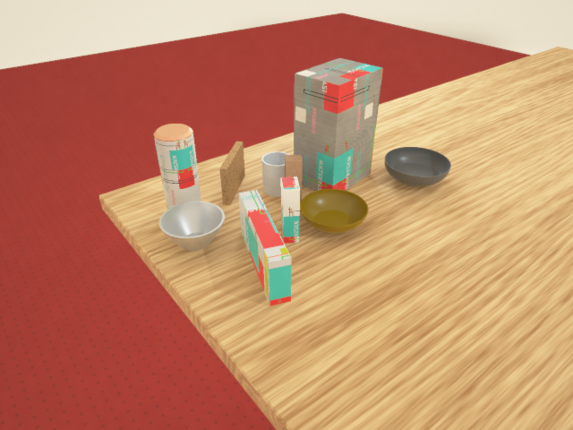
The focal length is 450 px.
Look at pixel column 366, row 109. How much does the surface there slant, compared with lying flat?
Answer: roughly 90 deg
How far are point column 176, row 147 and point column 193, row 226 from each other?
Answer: roughly 4 inches
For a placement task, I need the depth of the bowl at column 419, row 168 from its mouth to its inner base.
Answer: roughly 1 inch
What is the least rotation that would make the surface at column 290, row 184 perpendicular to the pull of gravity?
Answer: roughly 0 deg
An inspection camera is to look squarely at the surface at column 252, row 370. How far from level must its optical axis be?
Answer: roughly 90 deg
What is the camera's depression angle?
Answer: roughly 34 deg
